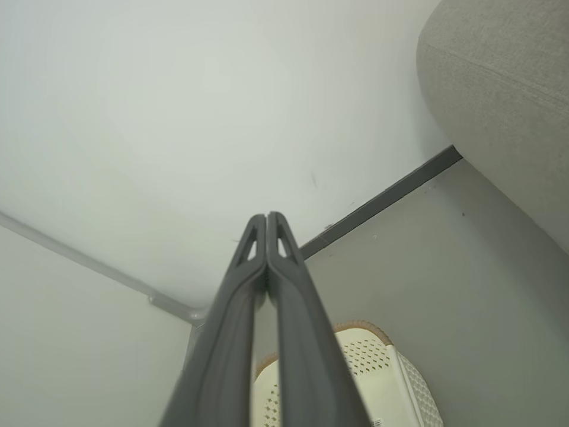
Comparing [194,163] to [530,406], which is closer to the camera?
[530,406]

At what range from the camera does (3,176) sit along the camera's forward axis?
57.7 cm

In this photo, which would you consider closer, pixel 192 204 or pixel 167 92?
pixel 167 92

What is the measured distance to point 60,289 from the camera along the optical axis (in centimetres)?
66.3

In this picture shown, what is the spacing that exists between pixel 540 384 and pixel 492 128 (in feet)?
1.079

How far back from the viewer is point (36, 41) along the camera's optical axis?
427mm

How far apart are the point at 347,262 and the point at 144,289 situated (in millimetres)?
584

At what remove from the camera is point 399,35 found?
0.481m

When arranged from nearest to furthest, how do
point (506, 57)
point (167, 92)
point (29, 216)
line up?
point (506, 57)
point (167, 92)
point (29, 216)

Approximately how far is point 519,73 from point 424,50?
18.0 cm

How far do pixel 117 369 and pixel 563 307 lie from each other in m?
0.854

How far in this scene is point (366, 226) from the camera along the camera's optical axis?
73.3 cm

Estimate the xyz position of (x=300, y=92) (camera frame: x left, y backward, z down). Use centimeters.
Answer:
(-2.8, -52.8, -21.5)

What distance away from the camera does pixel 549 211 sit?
0.304m

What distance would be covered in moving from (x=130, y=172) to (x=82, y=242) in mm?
290

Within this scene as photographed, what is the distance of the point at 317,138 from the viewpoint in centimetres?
59.0

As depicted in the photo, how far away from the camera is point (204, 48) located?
0.466 m

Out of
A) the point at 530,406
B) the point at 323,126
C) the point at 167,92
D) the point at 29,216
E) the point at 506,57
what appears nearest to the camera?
the point at 506,57

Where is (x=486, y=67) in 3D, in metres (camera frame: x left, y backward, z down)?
(-0.189, -0.290, -0.137)

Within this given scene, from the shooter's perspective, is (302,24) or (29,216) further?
(29,216)

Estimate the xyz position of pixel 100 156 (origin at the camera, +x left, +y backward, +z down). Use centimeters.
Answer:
(38.6, -57.4, -11.9)

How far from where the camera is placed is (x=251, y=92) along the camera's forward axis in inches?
20.45

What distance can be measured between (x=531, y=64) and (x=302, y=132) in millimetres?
372
